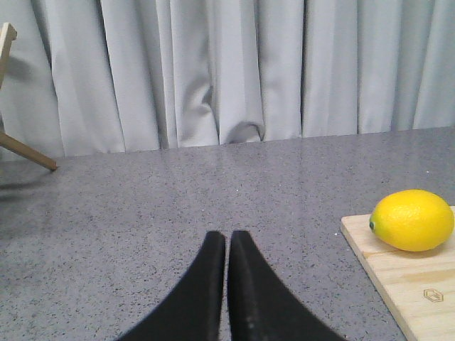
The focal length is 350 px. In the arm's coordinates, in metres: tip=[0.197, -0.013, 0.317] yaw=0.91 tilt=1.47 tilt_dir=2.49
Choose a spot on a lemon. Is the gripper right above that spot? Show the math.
Lemon: at (411, 219)
Where the gripper would land: below the image
Error right in the image ≈ 0.183 m
Error up in the image ≈ 0.199 m
Image right, in the arm's axes = (cos(yaw), sin(yaw)) = (cos(0.91), sin(0.91)) = (0.614, 0.790)
Image up, in the arm's axes = (-sin(yaw), cos(yaw)) = (-0.790, 0.614)
Move = error right * image right + error up * image up = 0.183 * (0.614, 0.790) + 0.199 * (-0.790, 0.614) = (-0.045, 0.267) m
New position = tip + move = (0.197, -0.013) + (-0.045, 0.267) = (0.152, 0.254) m
Distance to move = sqrt((-0.045)^2 + 0.267^2) = 0.271 m
Lined up (within 0.02 m)? 0.271 >= 0.02, so no
